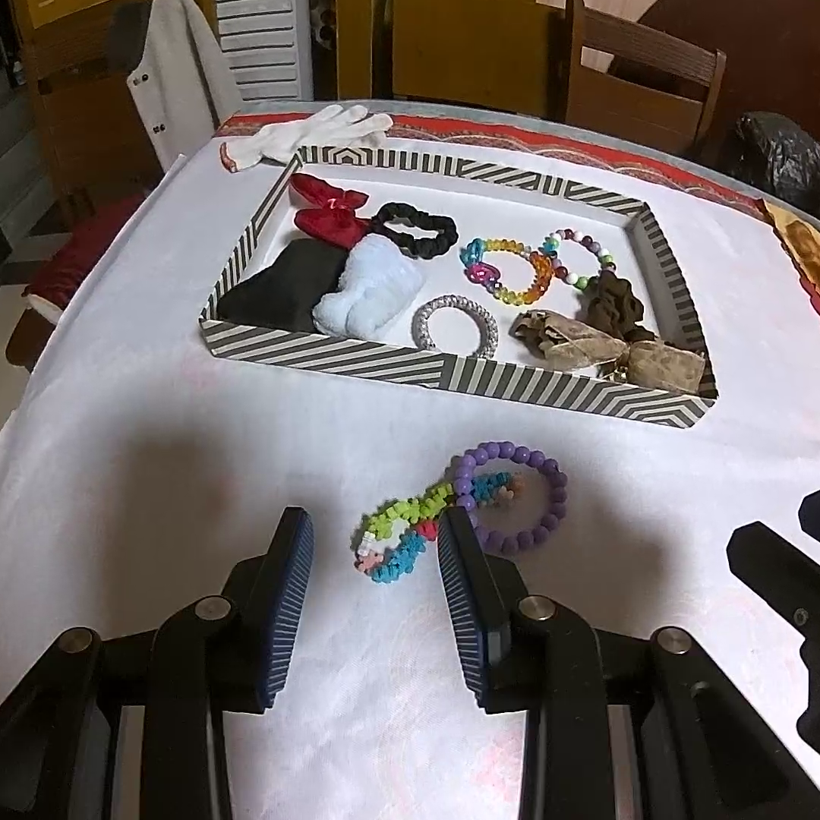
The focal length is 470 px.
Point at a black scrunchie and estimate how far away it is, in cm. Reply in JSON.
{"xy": [424, 248], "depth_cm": 33.1}
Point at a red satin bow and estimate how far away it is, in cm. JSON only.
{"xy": [332, 221], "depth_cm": 32.0}
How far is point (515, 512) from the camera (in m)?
0.24
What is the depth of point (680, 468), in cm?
25.4
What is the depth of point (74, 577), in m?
0.21
